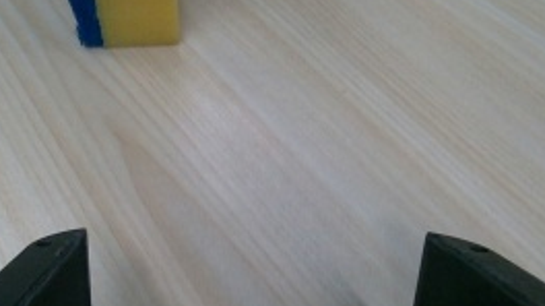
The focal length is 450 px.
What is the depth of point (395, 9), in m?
0.162
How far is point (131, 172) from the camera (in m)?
0.135
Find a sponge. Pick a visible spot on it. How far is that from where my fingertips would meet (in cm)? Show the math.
Where the fingertips would meet: pixel (243, 247), depth ≈ 11.2 cm
Sponge: pixel (124, 3), depth ≈ 14.1 cm
Forward = object depth − fingertip depth = 14.1 − 11.2 = 2.9 cm
Right of the fingertips ≈ -3.5 cm
Down from the fingertips ≈ -7.5 cm
Straight-line distance = √(forward² + right² + down²) = √(2.9² + (-3.5)² + (-7.5)²) = 8.8 cm
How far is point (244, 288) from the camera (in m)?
0.121
